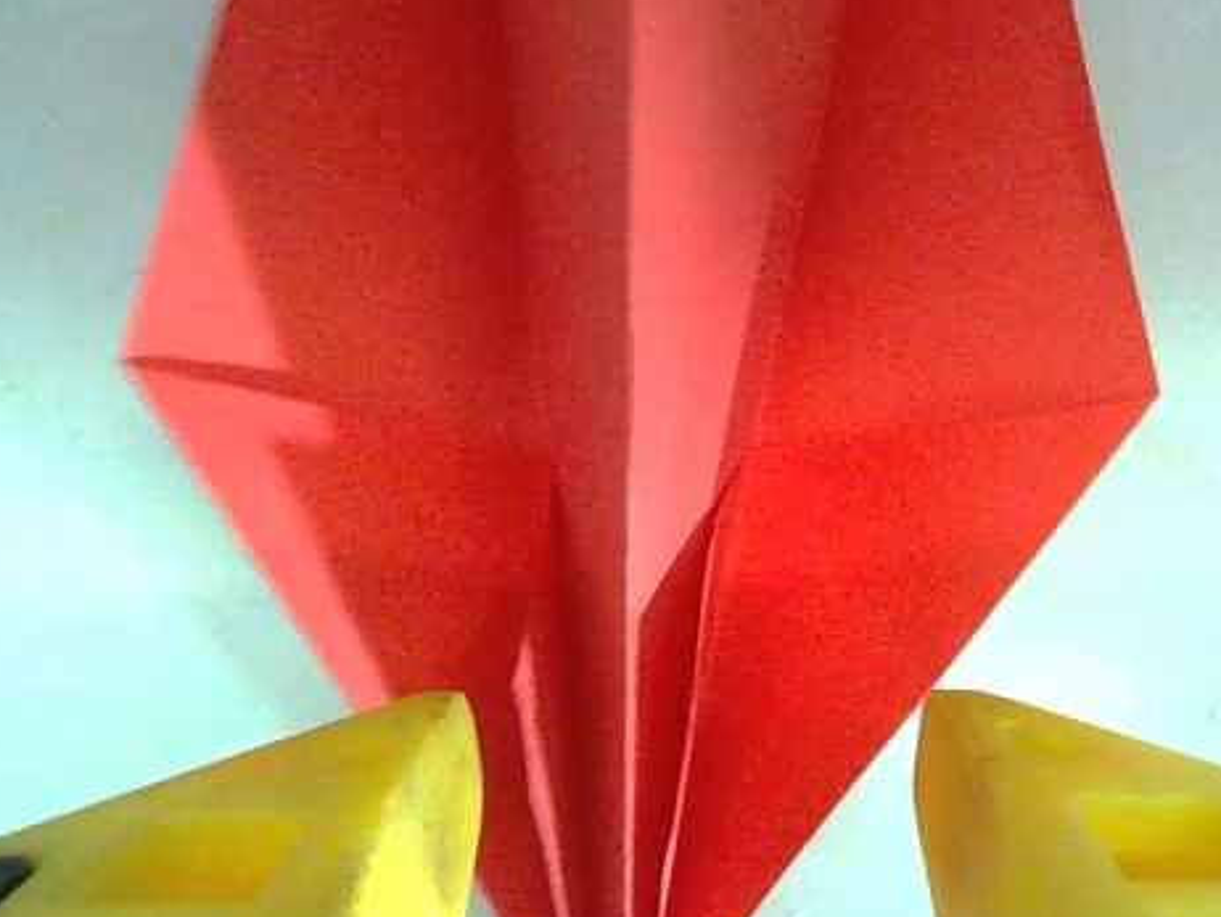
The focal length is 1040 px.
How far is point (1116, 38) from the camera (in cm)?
13.8
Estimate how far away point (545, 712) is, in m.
0.127
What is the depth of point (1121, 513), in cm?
15.0
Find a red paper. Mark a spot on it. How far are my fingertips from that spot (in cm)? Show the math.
Where the fingertips would meet: pixel (695, 744), depth ≈ 9.4 cm
Red paper: pixel (638, 334), depth ≈ 12.1 cm
Ahead = object depth - fingertip depth = 12.1 - 9.4 = 2.7 cm
Right of the fingertips ≈ -0.6 cm
Down from the fingertips ≈ -3.8 cm
Straight-line distance = √(ahead² + right² + down²) = √(2.7² + (-0.6)² + (-3.8)²) = 4.7 cm
